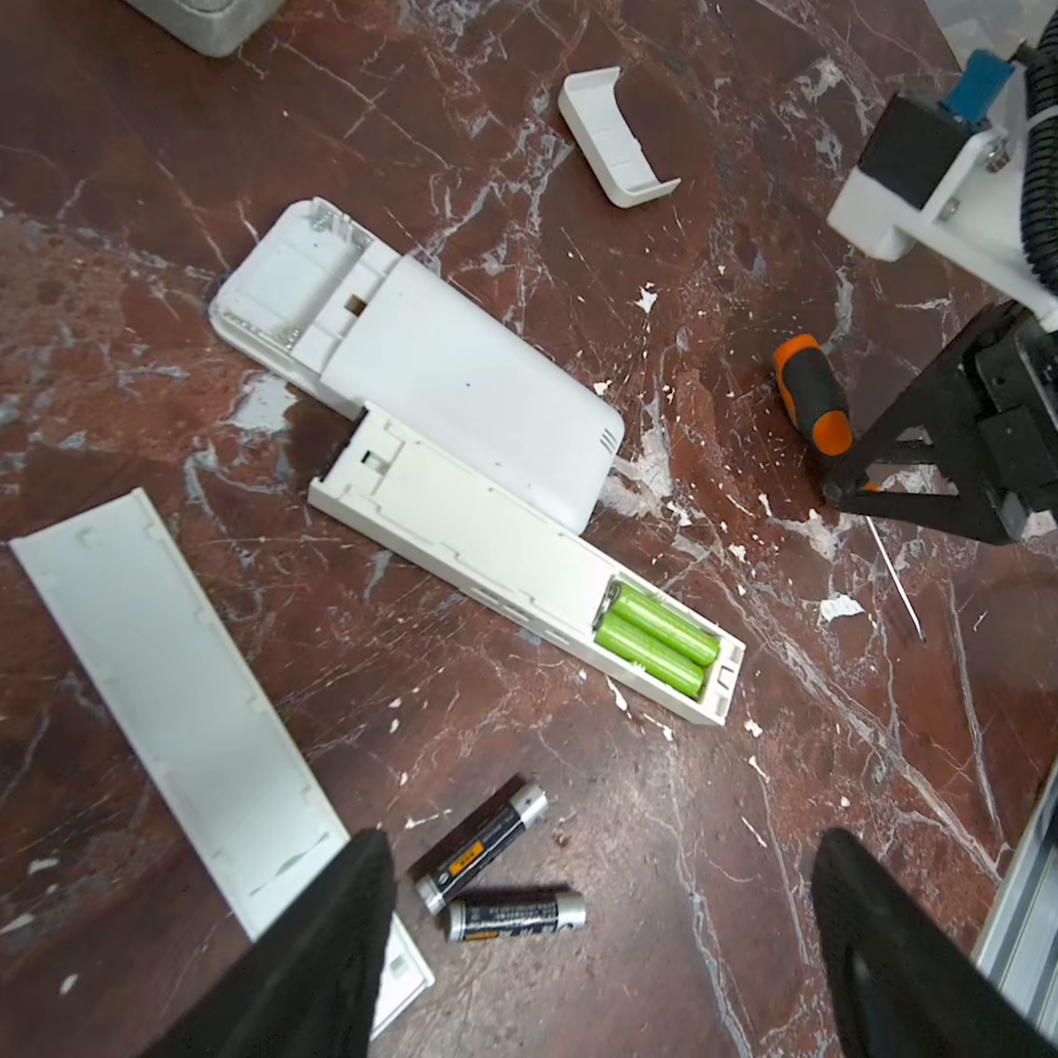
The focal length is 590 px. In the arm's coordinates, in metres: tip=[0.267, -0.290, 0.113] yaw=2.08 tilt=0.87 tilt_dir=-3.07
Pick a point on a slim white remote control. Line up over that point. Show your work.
Slim white remote control: at (497, 540)
Where the gripper would land: (448, 800)
Offset right in the image: about 0.005 m
Offset up in the image: about 0.072 m
Image right, in the arm's axes = (cos(yaw), sin(yaw)) = (cos(2.08), sin(2.08)) = (-0.487, 0.873)
Image up, in the arm's axes = (-sin(yaw), cos(yaw)) = (-0.873, -0.487)
Move = offset right * image right + offset up * image up = 0.005 * (-0.487, 0.873) + 0.072 * (-0.873, -0.487) = (-0.065, -0.031) m
Goal = tip + move = (0.267, -0.290) + (-0.065, -0.031) = (0.202, -0.321) m
Length of the move = sqrt((-0.065)^2 + (-0.031)^2) = 0.072 m
Already lined up (within 0.02 m)? 0.072 >= 0.02, so no
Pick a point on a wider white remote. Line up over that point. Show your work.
Wider white remote: at (459, 383)
Where the gripper would land: (448, 800)
Offset right in the image: about -0.010 m
Offset up in the image: about 0.121 m
Image right, in the arm's axes = (cos(yaw), sin(yaw)) = (cos(2.08), sin(2.08)) = (-0.487, 0.873)
Image up, in the arm's axes = (-sin(yaw), cos(yaw)) = (-0.873, -0.487)
Move = offset right * image right + offset up * image up = -0.010 * (-0.487, 0.873) + 0.121 * (-0.873, -0.487) = (-0.101, -0.068) m
Goal = tip + move = (0.267, -0.290) + (-0.101, -0.068) = (0.166, -0.358) m
Length of the move = sqrt((-0.101)^2 + (-0.068)^2) = 0.122 m
Already lined up (within 0.02 m)? 0.122 >= 0.02, so no
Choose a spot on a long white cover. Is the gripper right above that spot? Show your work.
Long white cover: at (175, 696)
Where the gripper would land: (448, 800)
Offset right in the image: about -0.074 m
Offset up in the image: about 0.028 m
Image right, in the arm's axes = (cos(yaw), sin(yaw)) = (cos(2.08), sin(2.08)) = (-0.487, 0.873)
Image up, in the arm's axes = (-sin(yaw), cos(yaw)) = (-0.873, -0.487)
Move = offset right * image right + offset up * image up = -0.074 * (-0.487, 0.873) + 0.028 * (-0.873, -0.487) = (0.012, -0.078) m
Goal = tip + move = (0.267, -0.290) + (0.012, -0.078) = (0.279, -0.368) m
Length of the move = sqrt(0.012^2 + (-0.078)^2) = 0.079 m
Lined up (within 0.02 m)? 0.079 >= 0.02, so no
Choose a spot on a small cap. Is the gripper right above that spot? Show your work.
Small cap: at (615, 138)
Where the gripper would land: (448, 800)
Offset right in the image: about 0.054 m
Offset up in the image: about 0.259 m
Image right, in the arm's axes = (cos(yaw), sin(yaw)) = (cos(2.08), sin(2.08)) = (-0.487, 0.873)
Image up, in the arm's axes = (-sin(yaw), cos(yaw)) = (-0.873, -0.487)
Move = offset right * image right + offset up * image up = 0.054 * (-0.487, 0.873) + 0.259 * (-0.873, -0.487) = (-0.252, -0.079) m
Goal = tip + move = (0.267, -0.290) + (-0.252, -0.079) = (0.015, -0.369) m
Length of the move = sqrt((-0.252)^2 + (-0.079)^2) = 0.264 m
Lined up (within 0.02 m)? 0.264 >= 0.02, so no
